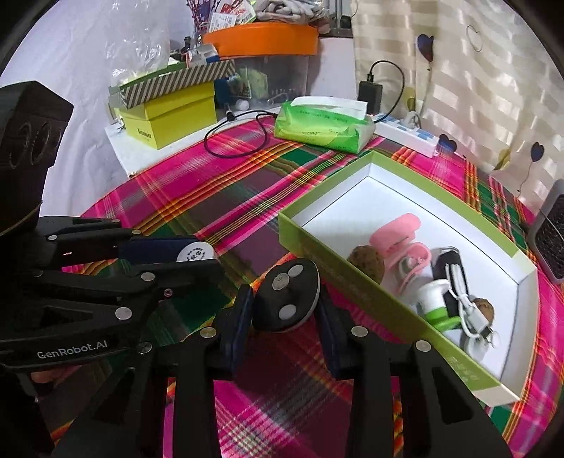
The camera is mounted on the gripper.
Relative to the camera, the brown walnut at (366, 262) sits at a depth of 130mm.
Of pixel (230, 112) and pixel (330, 188), the camera is closer to pixel (330, 188).
Along the camera's viewing axis, the pink clip at (398, 236) is 149mm out.
